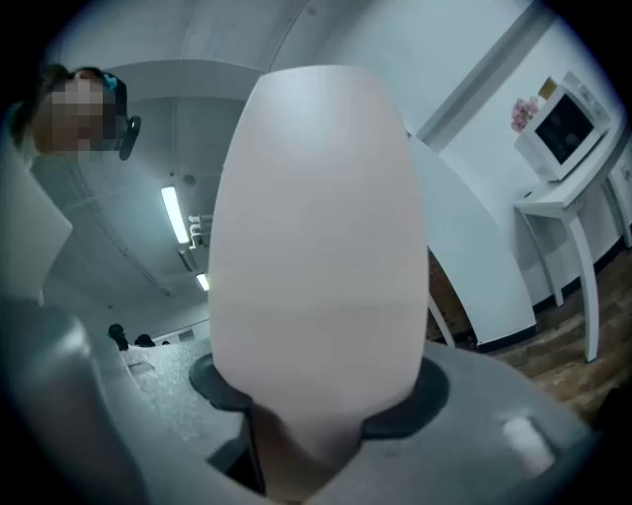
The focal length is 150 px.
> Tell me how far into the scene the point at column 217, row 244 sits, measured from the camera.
5.9cm
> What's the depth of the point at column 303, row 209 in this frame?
6.0cm
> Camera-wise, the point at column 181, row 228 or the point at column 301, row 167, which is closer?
the point at column 301, row 167
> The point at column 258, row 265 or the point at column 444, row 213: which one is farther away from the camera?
the point at column 444, row 213
